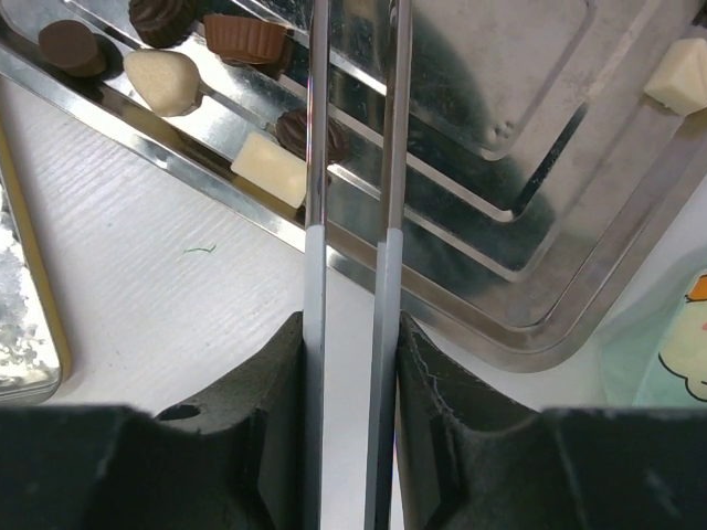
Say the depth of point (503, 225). Approx. 24.1 cm.
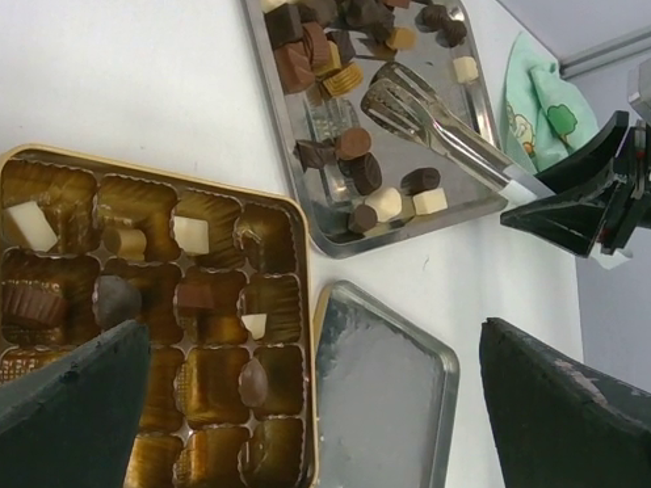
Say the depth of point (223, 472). Approx. 30.3 cm.
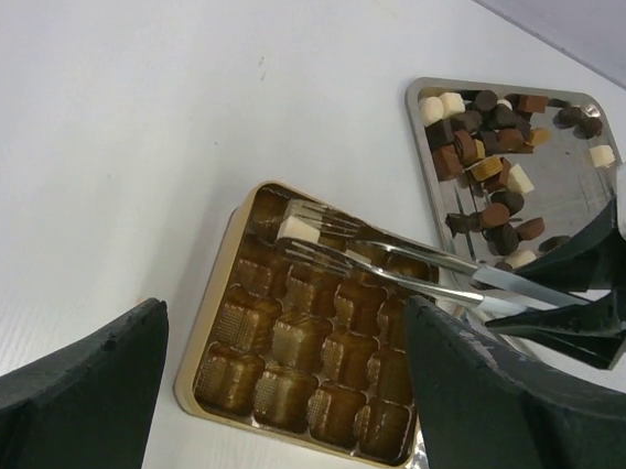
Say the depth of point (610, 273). Approx. 30.7 cm.
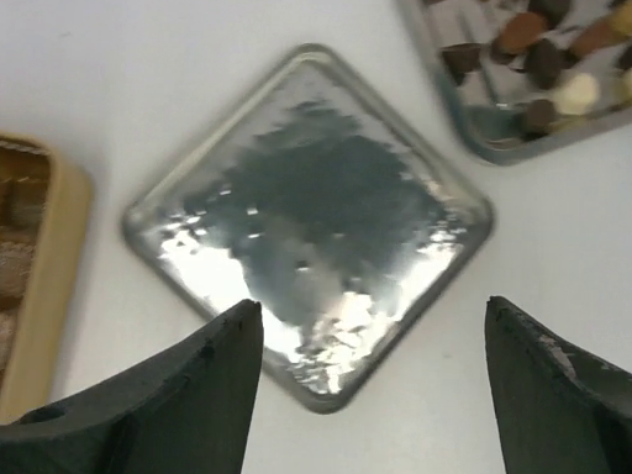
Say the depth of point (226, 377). Approx. 11.3 cm.
